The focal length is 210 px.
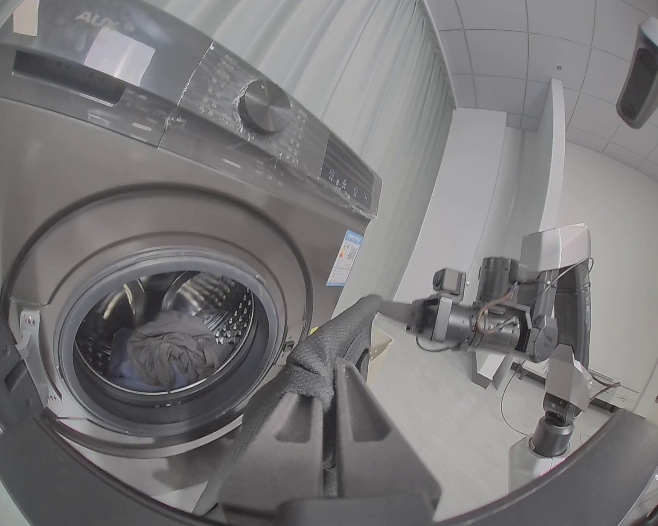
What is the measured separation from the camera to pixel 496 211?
81.11 inches

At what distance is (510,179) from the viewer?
195.0 centimetres

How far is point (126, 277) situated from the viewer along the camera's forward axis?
0.161 meters

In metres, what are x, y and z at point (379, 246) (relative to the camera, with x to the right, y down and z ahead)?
(0.428, -0.140, 1.776)

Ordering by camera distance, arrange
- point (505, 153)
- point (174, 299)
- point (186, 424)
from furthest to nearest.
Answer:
point (505, 153) > point (174, 299) > point (186, 424)

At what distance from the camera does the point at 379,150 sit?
4.232 feet

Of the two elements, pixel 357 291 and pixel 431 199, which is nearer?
pixel 357 291

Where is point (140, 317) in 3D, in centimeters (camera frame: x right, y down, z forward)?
(-44.4, 13.7, 39.7)

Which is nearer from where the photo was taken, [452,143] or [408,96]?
[408,96]

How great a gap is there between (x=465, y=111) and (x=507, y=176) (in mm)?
1058

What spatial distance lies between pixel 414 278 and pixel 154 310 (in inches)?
100.11

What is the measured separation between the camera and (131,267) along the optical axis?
162 mm

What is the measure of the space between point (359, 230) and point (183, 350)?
43.3 cm

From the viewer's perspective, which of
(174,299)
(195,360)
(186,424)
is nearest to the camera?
(186,424)

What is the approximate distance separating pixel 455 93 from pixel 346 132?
2.288 meters

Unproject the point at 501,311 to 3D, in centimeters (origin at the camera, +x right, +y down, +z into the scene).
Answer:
(22.4, 6.6, 23.1)

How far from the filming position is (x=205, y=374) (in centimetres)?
36.5

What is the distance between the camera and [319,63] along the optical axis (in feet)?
2.395

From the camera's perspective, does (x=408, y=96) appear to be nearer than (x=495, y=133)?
Yes

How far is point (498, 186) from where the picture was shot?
202.3 cm

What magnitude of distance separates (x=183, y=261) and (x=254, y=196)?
0.349ft

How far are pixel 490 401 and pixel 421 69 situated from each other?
106.75 inches

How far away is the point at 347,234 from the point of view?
1.292ft
